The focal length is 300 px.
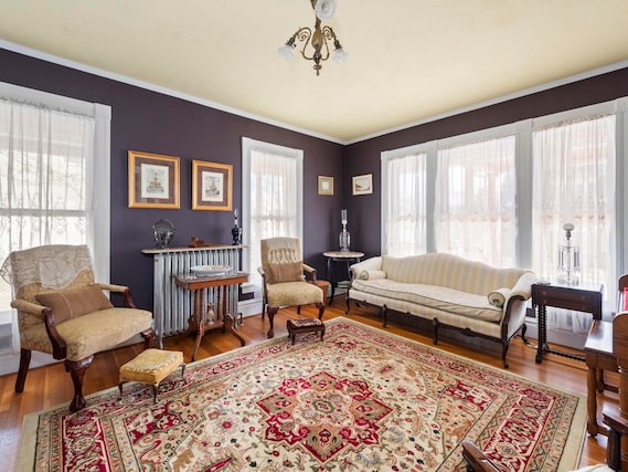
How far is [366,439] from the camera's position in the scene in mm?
1714

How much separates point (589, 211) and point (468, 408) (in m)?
2.45

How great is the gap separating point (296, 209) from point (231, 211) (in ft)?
3.75

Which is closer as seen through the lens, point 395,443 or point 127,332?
point 395,443

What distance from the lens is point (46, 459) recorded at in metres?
1.49

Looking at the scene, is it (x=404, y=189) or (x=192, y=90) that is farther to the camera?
(x=404, y=189)

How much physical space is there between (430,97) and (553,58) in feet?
3.75

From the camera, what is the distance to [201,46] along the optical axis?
2494mm

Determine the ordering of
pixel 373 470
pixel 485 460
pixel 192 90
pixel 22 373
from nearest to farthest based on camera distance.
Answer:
pixel 485 460 < pixel 373 470 < pixel 22 373 < pixel 192 90

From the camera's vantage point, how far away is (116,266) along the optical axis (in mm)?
2970

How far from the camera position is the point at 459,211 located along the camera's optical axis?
400cm

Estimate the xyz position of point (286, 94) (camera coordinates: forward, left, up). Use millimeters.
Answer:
(3464, 332, 1664)

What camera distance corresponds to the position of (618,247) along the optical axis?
9.65 ft

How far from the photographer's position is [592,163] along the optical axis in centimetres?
307

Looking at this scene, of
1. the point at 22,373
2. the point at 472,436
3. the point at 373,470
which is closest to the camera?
the point at 373,470

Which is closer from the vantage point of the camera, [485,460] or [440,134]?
[485,460]

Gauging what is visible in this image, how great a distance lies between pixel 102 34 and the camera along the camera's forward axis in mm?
2300

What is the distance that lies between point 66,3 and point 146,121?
1242 millimetres

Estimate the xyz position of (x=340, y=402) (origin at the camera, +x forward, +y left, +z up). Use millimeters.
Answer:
(2056, -179, -1154)

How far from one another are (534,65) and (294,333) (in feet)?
11.4

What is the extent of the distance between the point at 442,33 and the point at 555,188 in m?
2.09

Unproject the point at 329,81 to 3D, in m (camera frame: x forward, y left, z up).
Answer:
(3.17, -0.16, 1.65)

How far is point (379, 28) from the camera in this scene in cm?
231
